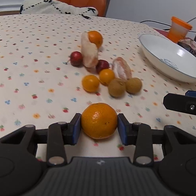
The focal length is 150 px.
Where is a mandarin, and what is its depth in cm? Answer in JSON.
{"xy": [99, 120], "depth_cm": 13.6}
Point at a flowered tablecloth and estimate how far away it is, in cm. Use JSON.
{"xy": [2, 72], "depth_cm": 20.0}
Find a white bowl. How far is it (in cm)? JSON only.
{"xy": [177, 60], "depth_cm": 39.4}
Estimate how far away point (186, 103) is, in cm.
13.4
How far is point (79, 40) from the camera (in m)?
0.347
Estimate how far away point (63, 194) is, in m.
0.039
